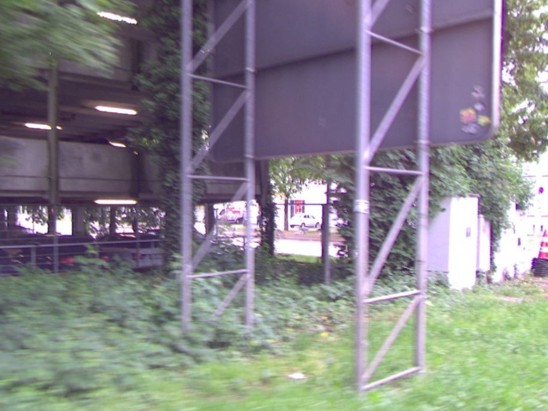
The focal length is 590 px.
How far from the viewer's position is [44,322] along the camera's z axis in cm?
852

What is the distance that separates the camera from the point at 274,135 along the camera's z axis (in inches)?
265

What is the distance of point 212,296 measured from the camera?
350 inches

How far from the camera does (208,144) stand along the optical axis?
6212 mm

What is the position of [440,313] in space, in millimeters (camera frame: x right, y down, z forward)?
(2144, 1389, 8437)

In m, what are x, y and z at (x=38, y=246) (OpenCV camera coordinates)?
(-5.67, 0.95, 13.52)

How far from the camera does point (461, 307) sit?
29.4 feet

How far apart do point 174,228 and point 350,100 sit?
260 inches

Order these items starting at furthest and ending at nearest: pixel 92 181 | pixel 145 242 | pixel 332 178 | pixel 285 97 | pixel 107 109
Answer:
pixel 107 109
pixel 145 242
pixel 92 181
pixel 332 178
pixel 285 97

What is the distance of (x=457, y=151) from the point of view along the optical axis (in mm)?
11604

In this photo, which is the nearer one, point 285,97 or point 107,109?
point 285,97

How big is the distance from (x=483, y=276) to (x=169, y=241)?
6188 millimetres

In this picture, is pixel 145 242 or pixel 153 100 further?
pixel 145 242

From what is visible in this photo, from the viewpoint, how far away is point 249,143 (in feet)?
22.1

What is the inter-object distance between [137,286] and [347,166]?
13.4 ft

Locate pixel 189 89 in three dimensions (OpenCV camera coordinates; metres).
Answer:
(-0.86, -1.13, 5.97)

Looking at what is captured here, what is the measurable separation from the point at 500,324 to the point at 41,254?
10.2m

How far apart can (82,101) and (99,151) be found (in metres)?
4.12

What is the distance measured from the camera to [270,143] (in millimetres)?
6735

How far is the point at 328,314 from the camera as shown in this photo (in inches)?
322

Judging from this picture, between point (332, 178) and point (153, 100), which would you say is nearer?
point (332, 178)

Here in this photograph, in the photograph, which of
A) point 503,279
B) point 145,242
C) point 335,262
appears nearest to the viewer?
point 335,262

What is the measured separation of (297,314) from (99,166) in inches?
336
